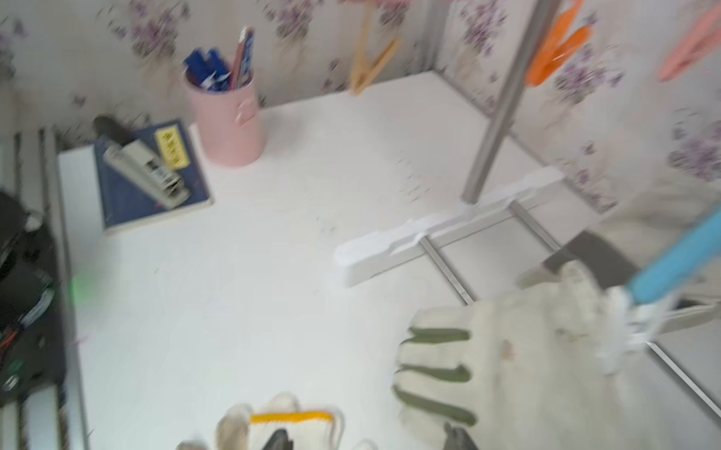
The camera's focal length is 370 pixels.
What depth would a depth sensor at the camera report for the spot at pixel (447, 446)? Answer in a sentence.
In this image, the depth of the spot at pixel (447, 446) is roughly 3.5 inches.
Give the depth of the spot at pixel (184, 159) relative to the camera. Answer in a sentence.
The distance from the camera to the spot at pixel (184, 159) comes out to 21.7 inches.
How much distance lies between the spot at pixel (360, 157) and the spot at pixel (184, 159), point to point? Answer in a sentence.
As the crow flies, the spot at pixel (360, 157) to the spot at pixel (184, 159) is 10.6 inches.
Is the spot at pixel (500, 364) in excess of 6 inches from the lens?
yes
